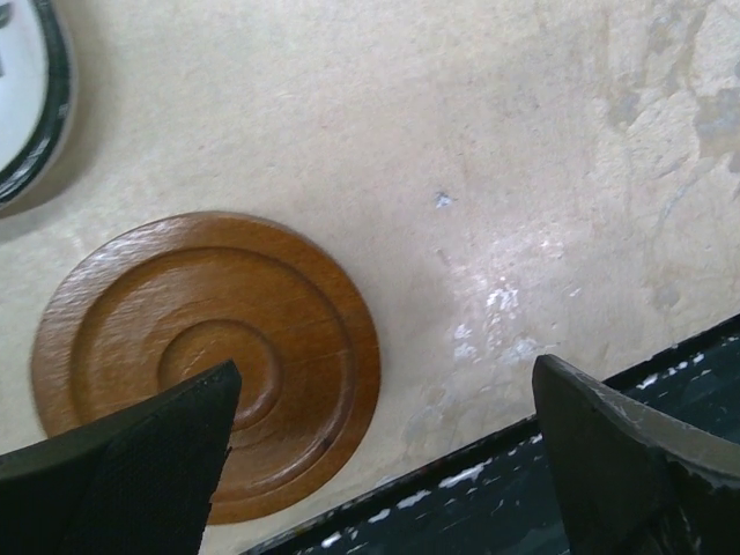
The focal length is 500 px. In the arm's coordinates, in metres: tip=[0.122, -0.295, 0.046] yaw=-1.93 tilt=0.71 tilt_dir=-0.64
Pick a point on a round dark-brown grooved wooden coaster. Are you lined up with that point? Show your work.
Round dark-brown grooved wooden coaster: at (208, 288)
Where the gripper would land, going straight down: (374, 341)
Gap right in the image ≈ -0.054 m
Gap up in the image ≈ 0.020 m
Image right, in the arm's axes = (cos(yaw), sin(yaw)) = (cos(-1.93), sin(-1.93)) = (-0.352, -0.936)
Image up, in the arm's axes = (-sin(yaw), cos(yaw)) = (0.936, -0.352)
Move = gap right · image right + gap up · image up = -0.054 · (-0.352, -0.936) + 0.020 · (0.936, -0.352) = (0.038, 0.044) m
Target = tip + move = (0.122, -0.295) + (0.038, 0.044) = (0.160, -0.251) m
Length of the move = √(0.038² + 0.044²) = 0.058 m
Lined up (within 0.02 m)? 0.058 ≥ 0.02, so no
